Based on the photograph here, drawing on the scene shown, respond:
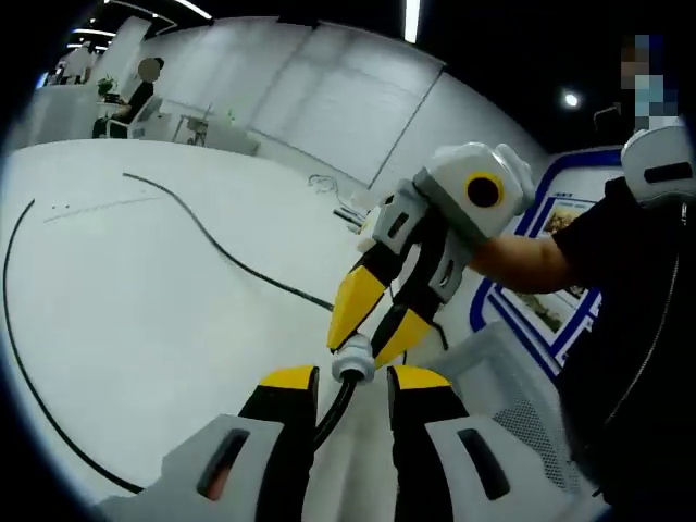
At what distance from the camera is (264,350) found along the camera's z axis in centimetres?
23.2

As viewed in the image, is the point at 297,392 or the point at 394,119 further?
the point at 394,119

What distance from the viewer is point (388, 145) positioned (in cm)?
210.7

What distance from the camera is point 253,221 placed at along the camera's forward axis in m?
0.52

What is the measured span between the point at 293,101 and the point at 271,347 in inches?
107.01

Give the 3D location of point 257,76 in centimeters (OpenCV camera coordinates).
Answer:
(-118.2, -234.2, 197.2)

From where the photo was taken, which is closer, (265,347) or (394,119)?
(265,347)

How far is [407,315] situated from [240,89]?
129.38 inches

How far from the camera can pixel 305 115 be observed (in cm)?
211.0

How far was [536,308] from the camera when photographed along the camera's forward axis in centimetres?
120.7

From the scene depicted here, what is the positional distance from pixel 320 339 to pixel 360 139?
2.30 meters

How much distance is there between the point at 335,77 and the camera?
1923 millimetres

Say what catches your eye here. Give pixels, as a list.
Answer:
- black cable (333, 409)

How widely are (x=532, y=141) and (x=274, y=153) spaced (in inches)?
117.70

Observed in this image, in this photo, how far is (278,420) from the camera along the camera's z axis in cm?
6.0

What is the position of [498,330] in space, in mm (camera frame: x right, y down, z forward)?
(202, 90, 262)

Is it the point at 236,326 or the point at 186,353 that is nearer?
the point at 186,353

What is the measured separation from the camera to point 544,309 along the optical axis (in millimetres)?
1128
